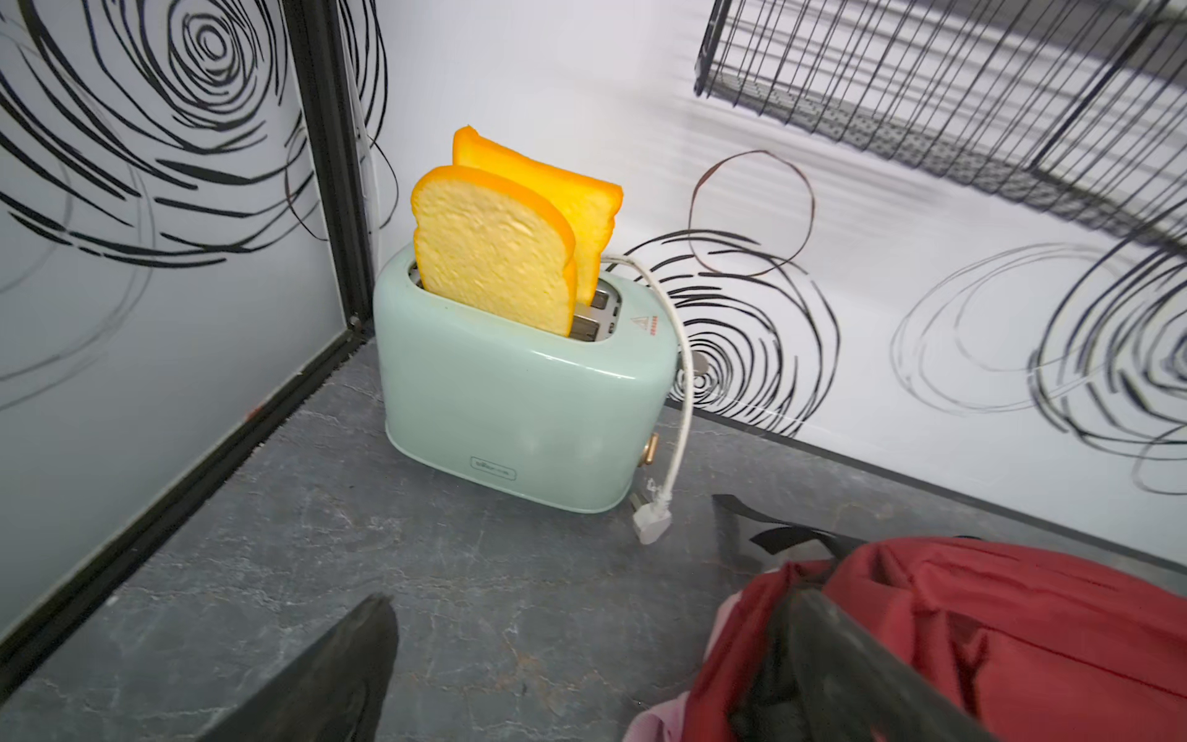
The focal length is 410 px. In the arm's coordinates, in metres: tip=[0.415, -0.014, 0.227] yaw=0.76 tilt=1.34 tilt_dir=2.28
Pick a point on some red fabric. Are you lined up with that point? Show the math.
Red fabric: at (1048, 642)
Where the gripper would land if lowered vertically: below the image
Error right in the image ≈ 0.261 m
Error up in the image ≈ 0.038 m
Image right, in the arm's axes = (cos(yaw), sin(yaw)) = (cos(0.76), sin(0.76)) = (0.725, 0.689)
Image up, in the arm's axes = (-sin(yaw), cos(yaw)) = (-0.689, 0.725)
Move = error right × image right + error up × image up = 0.261 × (0.725, 0.689) + 0.038 × (-0.689, 0.725) = (0.163, 0.207) m
Target = tip + move = (0.415, -0.014) + (0.163, 0.207) = (0.578, 0.193) m
Length of the move = √(0.163² + 0.207²) = 0.263 m
Lined up (within 0.02 m)? 0.263 ≥ 0.02, so no
